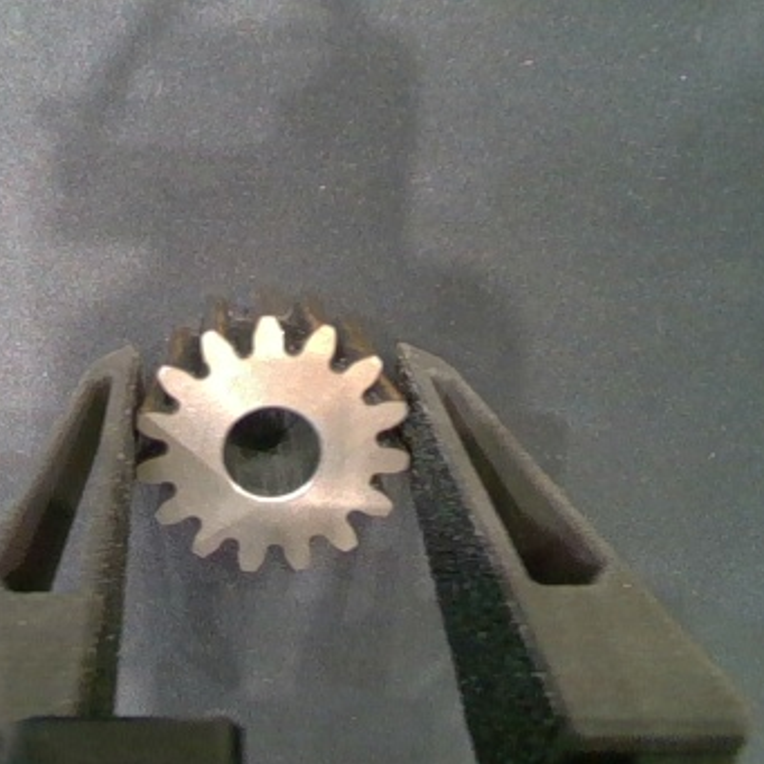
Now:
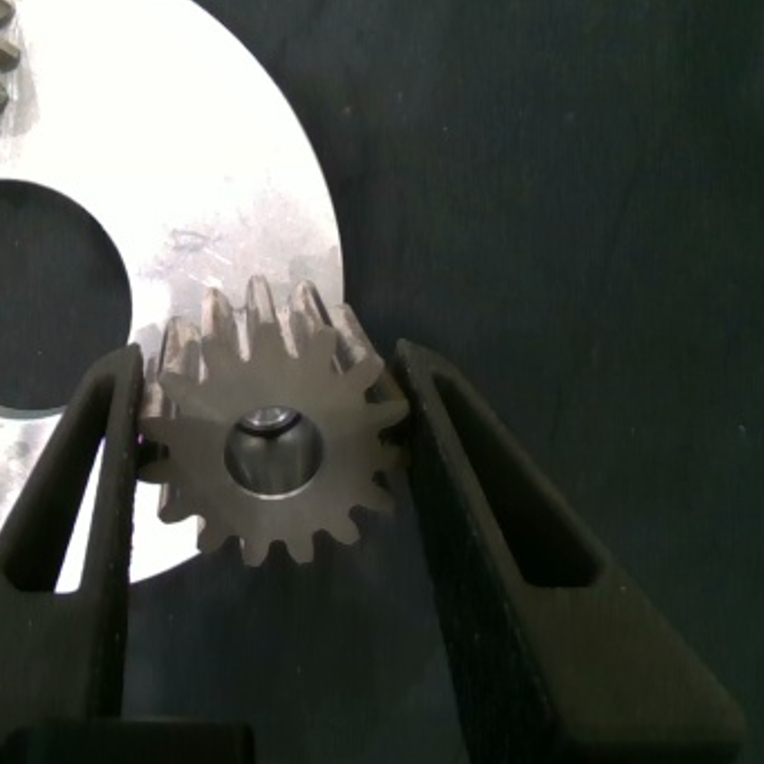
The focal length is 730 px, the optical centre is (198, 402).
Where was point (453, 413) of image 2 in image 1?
on the gripper
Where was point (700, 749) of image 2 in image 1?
on the gripper
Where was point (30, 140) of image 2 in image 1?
out of view
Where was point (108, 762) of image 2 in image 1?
on the gripper
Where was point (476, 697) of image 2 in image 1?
on the gripper
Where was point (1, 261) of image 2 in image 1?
out of view
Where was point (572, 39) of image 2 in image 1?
out of view
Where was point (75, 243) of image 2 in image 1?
out of view
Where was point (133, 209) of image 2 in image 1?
out of view
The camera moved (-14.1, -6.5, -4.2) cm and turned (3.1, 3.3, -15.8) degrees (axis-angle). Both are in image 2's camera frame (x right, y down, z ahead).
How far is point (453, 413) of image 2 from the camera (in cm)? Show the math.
Same point in image 1: it moves with the camera, so can't triangulate
Depth by eye: about 10.4 cm
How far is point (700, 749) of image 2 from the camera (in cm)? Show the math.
Same point in image 1: it moves with the camera, so can't triangulate
Depth by eye: about 6.2 cm
